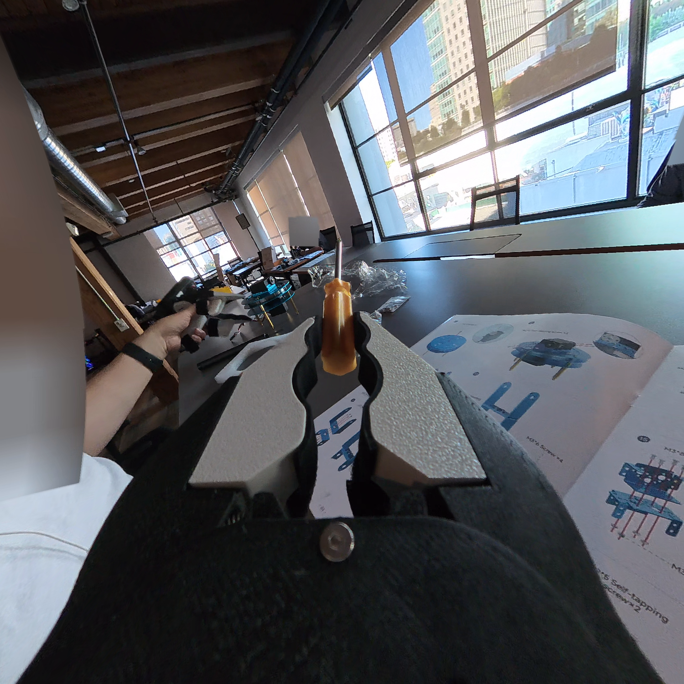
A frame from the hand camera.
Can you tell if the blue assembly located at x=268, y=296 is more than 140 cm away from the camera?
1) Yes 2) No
2) No
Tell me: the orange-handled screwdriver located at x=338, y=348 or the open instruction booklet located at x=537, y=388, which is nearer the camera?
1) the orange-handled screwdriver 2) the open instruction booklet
1) the orange-handled screwdriver
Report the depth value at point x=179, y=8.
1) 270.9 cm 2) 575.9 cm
1) 270.9 cm
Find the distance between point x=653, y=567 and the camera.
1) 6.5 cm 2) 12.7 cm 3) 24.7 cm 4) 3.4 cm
2) 12.7 cm
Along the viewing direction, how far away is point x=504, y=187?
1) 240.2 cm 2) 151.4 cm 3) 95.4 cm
1) 240.2 cm
